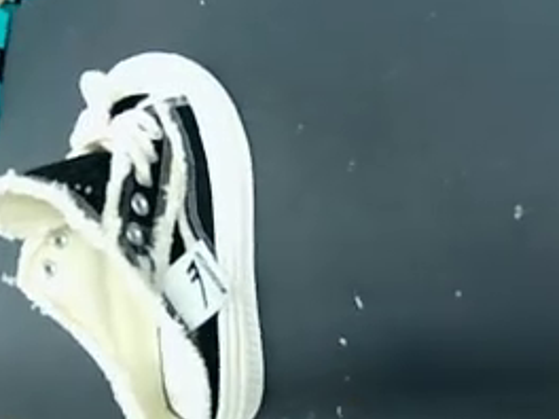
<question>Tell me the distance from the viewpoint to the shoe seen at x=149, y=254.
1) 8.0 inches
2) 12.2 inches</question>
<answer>1) 8.0 inches</answer>
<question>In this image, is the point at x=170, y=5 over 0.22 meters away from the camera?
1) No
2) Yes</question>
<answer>2) Yes</answer>
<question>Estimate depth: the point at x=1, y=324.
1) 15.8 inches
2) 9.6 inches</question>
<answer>1) 15.8 inches</answer>
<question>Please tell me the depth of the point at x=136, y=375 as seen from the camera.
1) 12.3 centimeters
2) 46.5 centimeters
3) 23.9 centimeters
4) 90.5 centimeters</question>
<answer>3) 23.9 centimeters</answer>
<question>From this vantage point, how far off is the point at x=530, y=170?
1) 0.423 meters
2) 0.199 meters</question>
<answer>2) 0.199 meters</answer>
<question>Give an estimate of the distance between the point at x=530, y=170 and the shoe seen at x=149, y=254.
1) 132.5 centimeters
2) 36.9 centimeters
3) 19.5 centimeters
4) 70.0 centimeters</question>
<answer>3) 19.5 centimeters</answer>
